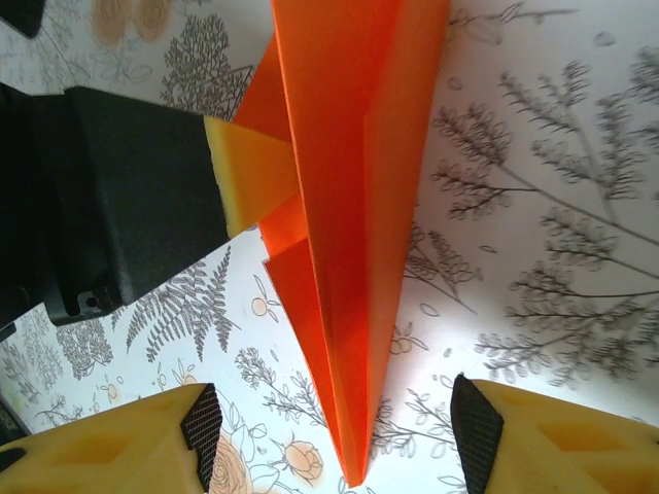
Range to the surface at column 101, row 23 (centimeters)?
23 centimetres
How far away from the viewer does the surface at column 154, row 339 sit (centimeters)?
22 centimetres
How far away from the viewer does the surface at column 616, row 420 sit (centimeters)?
7 centimetres
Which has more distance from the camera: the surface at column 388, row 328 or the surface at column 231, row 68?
The surface at column 231, row 68
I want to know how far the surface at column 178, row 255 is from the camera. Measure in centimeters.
11 centimetres
